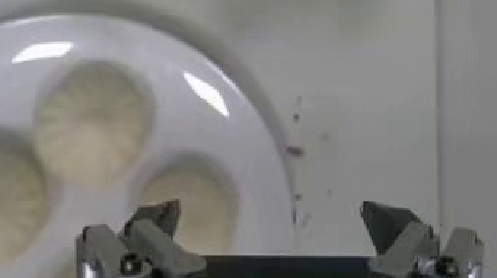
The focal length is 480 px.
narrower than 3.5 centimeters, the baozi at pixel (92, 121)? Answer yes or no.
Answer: no
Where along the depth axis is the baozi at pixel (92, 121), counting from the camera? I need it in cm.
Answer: approximately 34.6 centimeters
